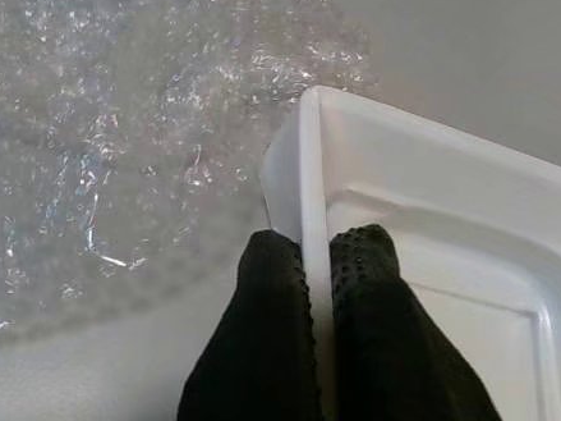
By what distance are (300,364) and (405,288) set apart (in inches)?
0.88

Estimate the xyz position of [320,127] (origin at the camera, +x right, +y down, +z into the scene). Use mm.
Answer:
(8, -17, 103)

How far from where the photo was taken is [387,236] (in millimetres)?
91

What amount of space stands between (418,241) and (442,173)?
0.019 m

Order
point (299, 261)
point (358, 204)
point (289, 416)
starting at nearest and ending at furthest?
point (289, 416) < point (299, 261) < point (358, 204)

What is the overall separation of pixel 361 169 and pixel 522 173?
3.6 centimetres

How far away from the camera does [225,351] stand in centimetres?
6.6

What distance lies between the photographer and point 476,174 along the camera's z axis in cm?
11.6

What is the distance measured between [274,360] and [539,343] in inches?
3.89

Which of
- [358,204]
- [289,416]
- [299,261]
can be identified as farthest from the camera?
[358,204]

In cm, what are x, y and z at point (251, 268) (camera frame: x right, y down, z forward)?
(-0.4, 0.9, 7.8)

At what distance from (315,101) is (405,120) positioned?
2.1 cm

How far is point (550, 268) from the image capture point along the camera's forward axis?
134 millimetres

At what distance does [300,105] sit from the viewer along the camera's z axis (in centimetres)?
10.3

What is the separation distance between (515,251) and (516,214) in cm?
1.3

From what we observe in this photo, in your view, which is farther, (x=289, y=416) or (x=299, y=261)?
(x=299, y=261)

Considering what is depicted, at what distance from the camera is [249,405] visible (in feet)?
0.191

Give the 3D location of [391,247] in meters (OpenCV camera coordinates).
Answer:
(0.019, 0.006, 0.088)

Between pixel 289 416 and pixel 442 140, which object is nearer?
pixel 289 416

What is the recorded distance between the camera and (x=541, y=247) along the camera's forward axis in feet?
0.431

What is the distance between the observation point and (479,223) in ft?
0.413

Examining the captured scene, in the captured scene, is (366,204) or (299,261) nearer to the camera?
(299,261)

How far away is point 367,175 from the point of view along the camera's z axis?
116 mm
